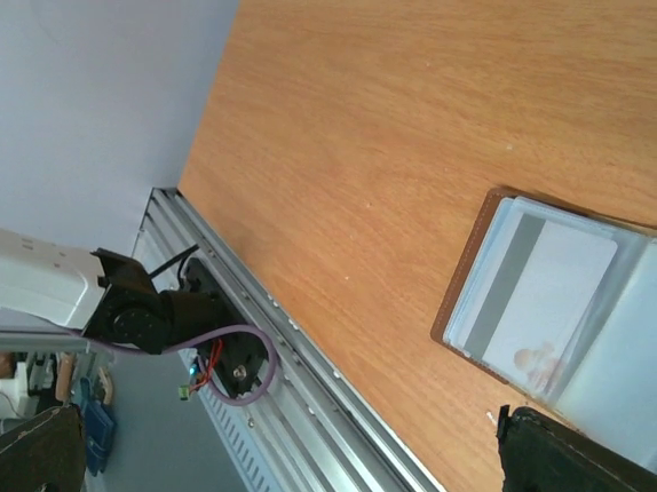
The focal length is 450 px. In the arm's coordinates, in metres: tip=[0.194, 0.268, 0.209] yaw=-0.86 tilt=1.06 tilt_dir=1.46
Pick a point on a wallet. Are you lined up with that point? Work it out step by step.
Wallet: pixel (548, 306)
Where the gripper would land, going straight down: (596, 405)
Gap right in the image ~ -0.016 m
Gap up in the image ~ 0.050 m
Image right, in the arm's axes = (cos(yaw), sin(yaw)) = (cos(-0.86), sin(-0.86)) = (0.652, -0.758)
Image up, in the arm's axes = (-sin(yaw), cos(yaw)) = (0.758, 0.652)
Move = gap right * image right + gap up * image up = -0.016 * (0.652, -0.758) + 0.050 * (0.758, 0.652) = (0.027, 0.045) m
New position = tip + move = (0.194, 0.268) + (0.027, 0.045) = (0.221, 0.313) m
Length of the move = sqrt(0.027**2 + 0.045**2) = 0.052 m
Lined up (within 0.02 m)? 0.052 >= 0.02, so no
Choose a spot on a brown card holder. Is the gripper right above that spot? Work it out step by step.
Brown card holder: pixel (500, 193)
Where the gripper would land, going straight down: (596, 405)
Gap right in the image ~ -0.035 m
Gap up in the image ~ 0.120 m
Image right, in the arm's axes = (cos(yaw), sin(yaw)) = (cos(-0.86), sin(-0.86)) = (0.652, -0.758)
Image up, in the arm's axes = (-sin(yaw), cos(yaw)) = (0.758, 0.652)
Move = gap right * image right + gap up * image up = -0.035 * (0.652, -0.758) + 0.120 * (0.758, 0.652) = (0.068, 0.105) m
New position = tip + move = (0.194, 0.268) + (0.068, 0.105) = (0.262, 0.373) m
Length of the move = sqrt(0.068**2 + 0.105**2) = 0.125 m
Lined up (within 0.02 m)? 0.125 >= 0.02, so no
